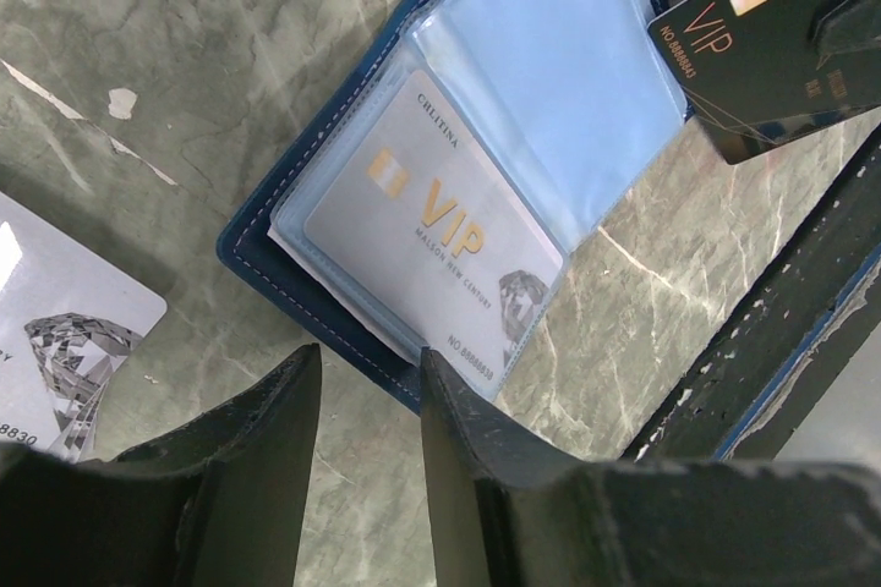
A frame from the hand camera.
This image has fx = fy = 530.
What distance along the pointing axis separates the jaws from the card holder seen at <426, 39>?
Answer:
Looking down the gripper's axis, the fingertips are behind the card holder seen at <426, 39> by 6.0 centimeters.
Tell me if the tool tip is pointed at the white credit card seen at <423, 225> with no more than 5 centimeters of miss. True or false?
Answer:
True
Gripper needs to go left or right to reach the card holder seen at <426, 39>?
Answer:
Horizontally, the card holder seen at <426, 39> is offset from the gripper to the right.
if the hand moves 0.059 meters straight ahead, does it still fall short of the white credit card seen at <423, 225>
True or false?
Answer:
False
